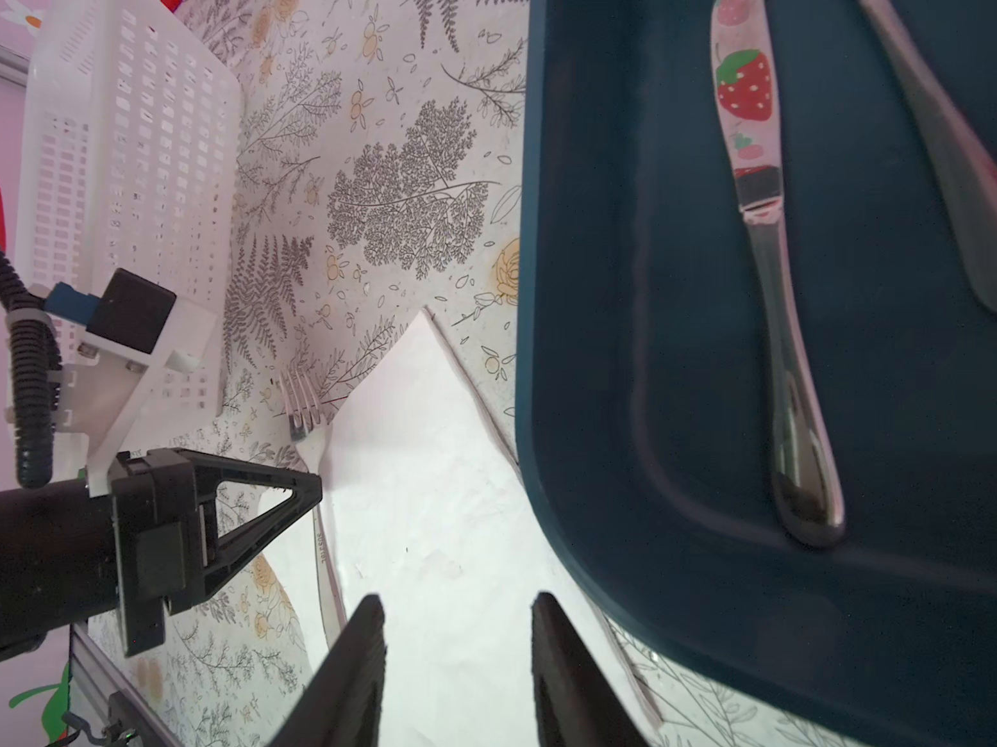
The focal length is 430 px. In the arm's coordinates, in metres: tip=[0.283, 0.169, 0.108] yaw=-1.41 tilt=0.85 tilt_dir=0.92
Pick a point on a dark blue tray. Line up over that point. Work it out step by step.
Dark blue tray: pixel (910, 636)
Where the gripper would land: (601, 534)
Error right in the image ≈ 0.080 m
Error up in the image ≈ -0.006 m
Image right, in the arm's axes = (cos(yaw), sin(yaw)) = (cos(-1.41), sin(-1.41)) = (0.160, -0.987)
Image up, in the arm's axes = (-sin(yaw), cos(yaw)) = (0.987, 0.160)
Move = error right * image right + error up * image up = 0.080 * (0.160, -0.987) + (-0.006) * (0.987, 0.160) = (0.007, -0.080) m
Goal = tip + move = (0.283, 0.169) + (0.007, -0.080) = (0.290, 0.089) m
Length of the move = sqrt(0.007^2 + (-0.080)^2) = 0.080 m
Lined up before the move (within 0.02 m)? 0.080 >= 0.02, so no
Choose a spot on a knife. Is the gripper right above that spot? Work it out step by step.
Knife: pixel (808, 498)
Where the gripper would land: (601, 534)
Error right in the image ≈ 0.064 m
Error up in the image ≈ 0.020 m
Image right, in the arm's axes = (cos(yaw), sin(yaw)) = (cos(-1.41), sin(-1.41)) = (0.160, -0.987)
Image up, in the arm's axes = (-sin(yaw), cos(yaw)) = (0.987, 0.160)
Move = error right * image right + error up * image up = 0.064 * (0.160, -0.987) + 0.020 * (0.987, 0.160) = (0.030, -0.060) m
Goal = tip + move = (0.283, 0.169) + (0.030, -0.060) = (0.313, 0.109) m
Length of the move = sqrt(0.030^2 + (-0.060)^2) = 0.067 m
Lined up (within 0.02 m)? 0.067 >= 0.02, so no
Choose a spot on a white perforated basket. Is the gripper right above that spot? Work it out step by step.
White perforated basket: pixel (133, 105)
Where the gripper would land: (601, 534)
Error right in the image ≈ -0.269 m
Error up in the image ≈ 0.237 m
Image right, in the arm's axes = (cos(yaw), sin(yaw)) = (cos(-1.41), sin(-1.41)) = (0.160, -0.987)
Image up, in the arm's axes = (-sin(yaw), cos(yaw)) = (0.987, 0.160)
Move = error right * image right + error up * image up = -0.269 * (0.160, -0.987) + 0.237 * (0.987, 0.160) = (0.191, 0.303) m
Goal = tip + move = (0.283, 0.169) + (0.191, 0.303) = (0.474, 0.472) m
Length of the move = sqrt(0.191^2 + 0.303^2) = 0.358 m
Lined up (within 0.02 m)? 0.358 >= 0.02, so no
